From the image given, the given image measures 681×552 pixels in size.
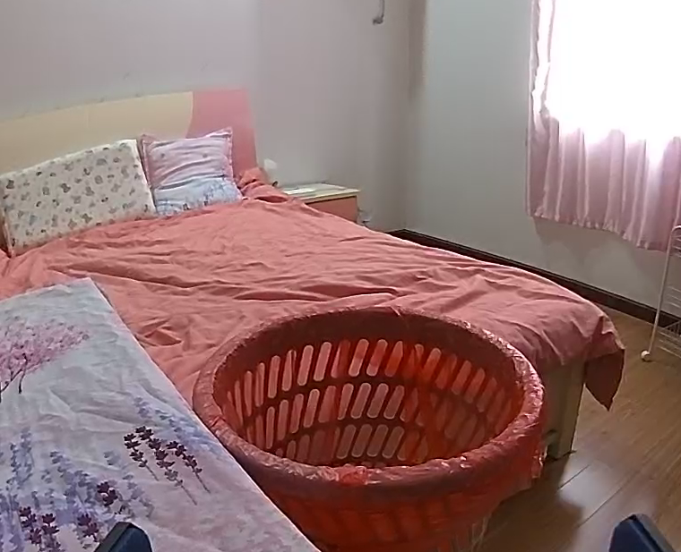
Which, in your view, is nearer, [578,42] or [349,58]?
[578,42]

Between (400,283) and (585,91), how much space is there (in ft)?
5.401

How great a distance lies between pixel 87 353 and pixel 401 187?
3183 mm

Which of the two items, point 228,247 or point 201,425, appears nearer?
point 201,425

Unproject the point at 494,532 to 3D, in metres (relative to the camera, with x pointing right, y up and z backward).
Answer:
(0.354, -0.587, -1.145)

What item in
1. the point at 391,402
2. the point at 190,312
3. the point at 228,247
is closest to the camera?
the point at 391,402

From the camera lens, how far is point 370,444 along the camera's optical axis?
583 millimetres

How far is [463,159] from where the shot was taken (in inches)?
122.01

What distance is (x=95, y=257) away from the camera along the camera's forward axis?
5.872 ft

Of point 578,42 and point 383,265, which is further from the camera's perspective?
point 578,42

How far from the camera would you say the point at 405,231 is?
3570 millimetres

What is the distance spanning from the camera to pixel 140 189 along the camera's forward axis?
7.473 ft

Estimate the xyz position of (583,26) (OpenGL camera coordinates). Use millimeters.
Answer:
(1106, 1236, -2267)

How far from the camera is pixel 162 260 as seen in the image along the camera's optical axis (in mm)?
1722

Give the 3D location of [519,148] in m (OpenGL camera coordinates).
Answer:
(0.926, 0.702, -2.785)

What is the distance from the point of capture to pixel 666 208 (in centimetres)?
208.6

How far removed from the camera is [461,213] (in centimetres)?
318.4

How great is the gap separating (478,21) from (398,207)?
1.292 meters

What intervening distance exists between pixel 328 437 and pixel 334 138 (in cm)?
275.9

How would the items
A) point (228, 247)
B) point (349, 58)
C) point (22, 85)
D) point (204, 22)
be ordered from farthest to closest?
point (349, 58)
point (204, 22)
point (22, 85)
point (228, 247)

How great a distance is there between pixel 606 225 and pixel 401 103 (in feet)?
5.070

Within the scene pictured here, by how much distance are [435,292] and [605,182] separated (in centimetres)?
151.1

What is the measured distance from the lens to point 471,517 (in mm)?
326
